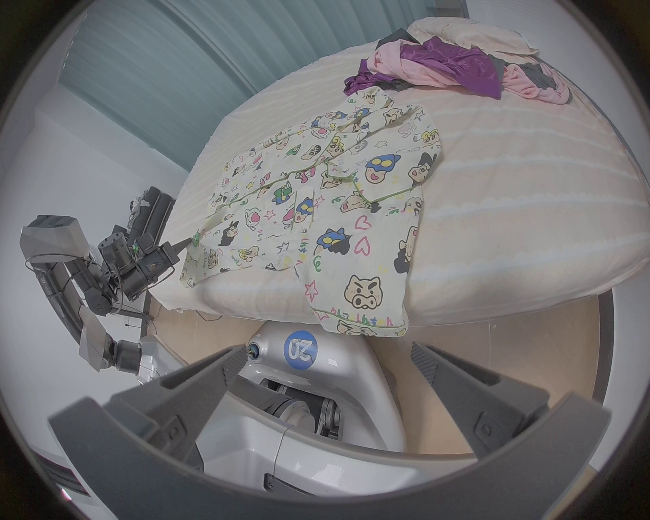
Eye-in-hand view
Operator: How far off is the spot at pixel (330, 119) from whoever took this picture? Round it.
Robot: The distance between the camera and the spot at pixel (330, 119) comes out to 34 centimetres.
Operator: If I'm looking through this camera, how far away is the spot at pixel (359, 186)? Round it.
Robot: From the viewpoint of this photo, the spot at pixel (359, 186) is 24 centimetres away.
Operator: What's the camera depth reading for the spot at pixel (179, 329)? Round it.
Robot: The spot at pixel (179, 329) has a depth from the camera of 115 centimetres.
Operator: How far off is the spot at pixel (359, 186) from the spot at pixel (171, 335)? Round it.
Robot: As the crow flies, the spot at pixel (171, 335) to the spot at pixel (359, 186) is 190 centimetres.
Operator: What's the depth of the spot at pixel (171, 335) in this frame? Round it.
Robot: The camera sees the spot at pixel (171, 335) at a depth of 120 centimetres.
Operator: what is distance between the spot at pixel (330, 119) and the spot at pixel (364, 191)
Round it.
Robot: The Euclidean distance from the spot at pixel (330, 119) to the spot at pixel (364, 191) measures 25 centimetres.
